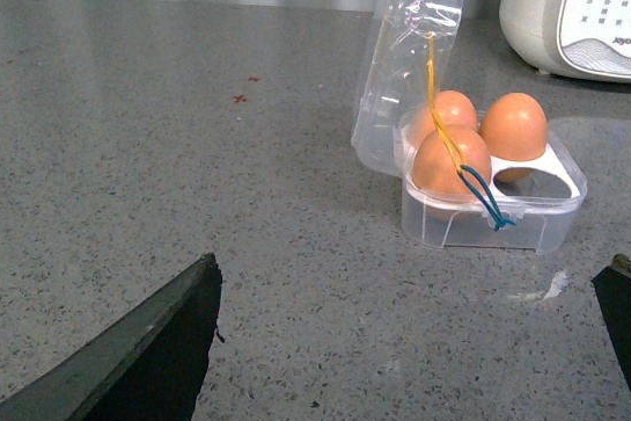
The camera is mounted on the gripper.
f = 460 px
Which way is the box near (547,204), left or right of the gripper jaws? right
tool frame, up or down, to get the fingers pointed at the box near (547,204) down
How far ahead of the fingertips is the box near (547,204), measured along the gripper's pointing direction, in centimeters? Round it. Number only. 12
